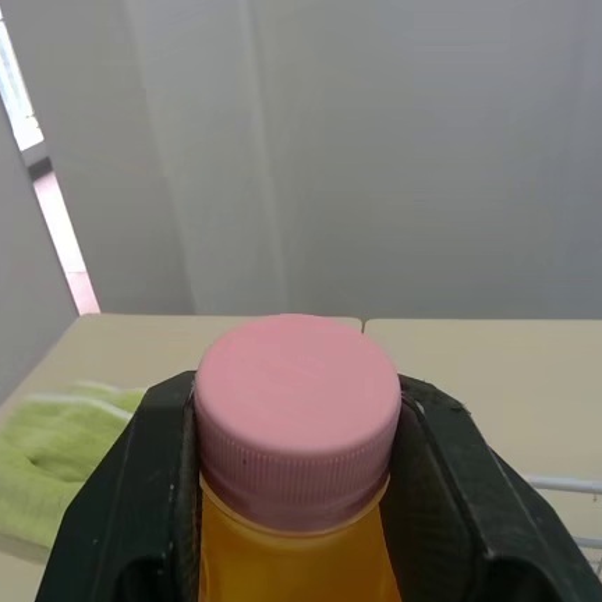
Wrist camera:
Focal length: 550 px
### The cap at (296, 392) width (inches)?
About 1.1 inches.

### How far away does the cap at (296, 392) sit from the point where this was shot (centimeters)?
About 8.0 centimeters.

